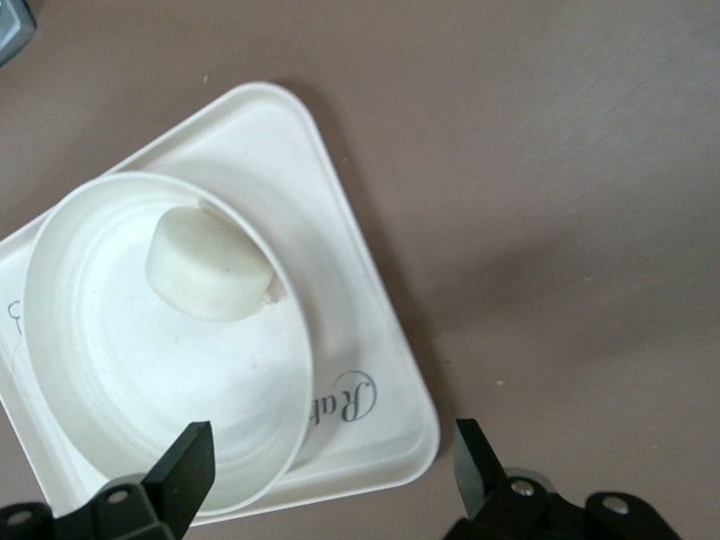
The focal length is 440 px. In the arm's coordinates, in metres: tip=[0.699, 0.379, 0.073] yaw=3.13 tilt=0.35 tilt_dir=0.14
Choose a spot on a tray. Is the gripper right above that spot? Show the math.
Tray: pixel (251, 149)
Spot straight below the gripper: (385, 364)
Gap right in the picture ~ -0.072 m
Gap up in the picture ~ 0.113 m
Picture right, in the arm's axes = (cos(yaw), sin(yaw)) = (cos(3.13), sin(3.13)) = (-1.000, 0.012)
Picture up, in the arm's axes = (-sin(yaw), cos(yaw)) = (-0.012, -1.000)
Move = gap right * picture right + gap up * picture up = -0.072 * (-1.000, 0.012) + 0.113 * (-0.012, -1.000) = (0.071, -0.114) m
New position = tip + move = (0.699, 0.379) + (0.071, -0.114) = (0.770, 0.265) m
Length of the move = sqrt(0.071**2 + (-0.114)**2) = 0.134 m
Lined up (within 0.02 m)? 0.134 >= 0.02, so no
